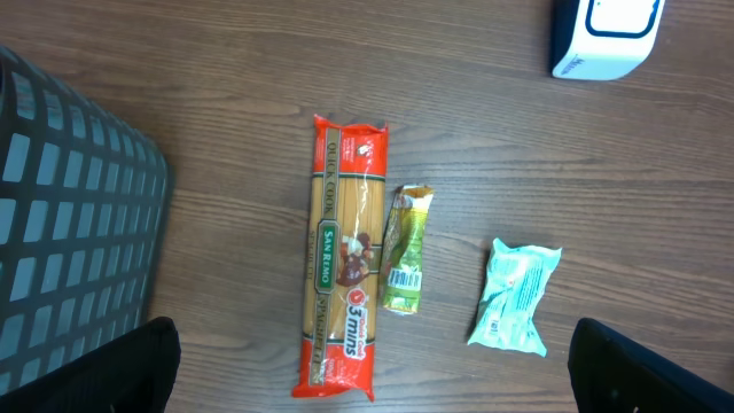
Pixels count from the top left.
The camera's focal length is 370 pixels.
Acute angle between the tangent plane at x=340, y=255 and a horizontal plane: 8°
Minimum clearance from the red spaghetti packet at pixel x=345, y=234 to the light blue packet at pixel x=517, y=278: 0.107 meters
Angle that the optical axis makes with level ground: 87°
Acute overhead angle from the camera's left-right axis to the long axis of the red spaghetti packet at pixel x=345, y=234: 86°
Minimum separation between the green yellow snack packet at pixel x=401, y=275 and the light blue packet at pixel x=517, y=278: 0.074 meters
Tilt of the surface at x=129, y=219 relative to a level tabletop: 84°
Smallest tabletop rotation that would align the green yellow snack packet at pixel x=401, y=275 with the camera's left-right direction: 82°
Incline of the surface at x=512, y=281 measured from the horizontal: 7°
